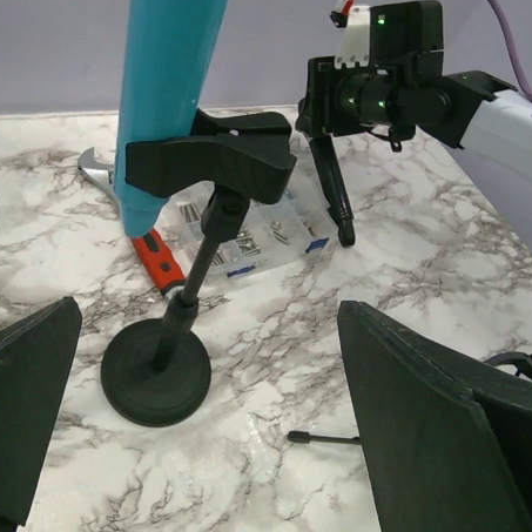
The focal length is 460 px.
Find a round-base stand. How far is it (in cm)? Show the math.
Location: (148, 397)
Edges: (104, 354), (205, 395)
Span in the image = sqrt((205 - 104)^2 + (395 - 354)^2) = 109 px
True span ≈ 10.7 cm
Distance = focal length * true span / span in the image = 460 * 10.7 / 109 = 45.2 cm
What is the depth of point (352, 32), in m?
0.540
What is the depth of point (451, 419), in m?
0.076
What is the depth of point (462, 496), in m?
0.074
